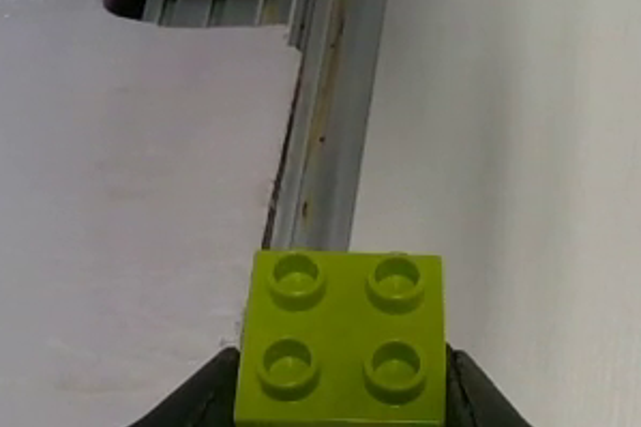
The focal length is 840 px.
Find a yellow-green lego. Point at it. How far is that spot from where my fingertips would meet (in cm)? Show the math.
Where the fingertips would meet: at (346, 370), depth ≈ 14.9 cm
Yellow-green lego: at (346, 350), depth ≈ 12.9 cm
Ahead = object depth - fingertip depth = 12.9 - 14.9 = -2.0 cm
Right of the fingertips ≈ 0.1 cm
Down from the fingertips ≈ -0.5 cm
Distance = sqrt(ahead^2 + right^2 + down^2) = sqrt((-2.0)^2 + 0.1^2 + (-0.5)^2) = 2.1 cm
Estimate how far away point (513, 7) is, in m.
0.396
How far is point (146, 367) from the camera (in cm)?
38.3
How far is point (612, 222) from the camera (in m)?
0.350
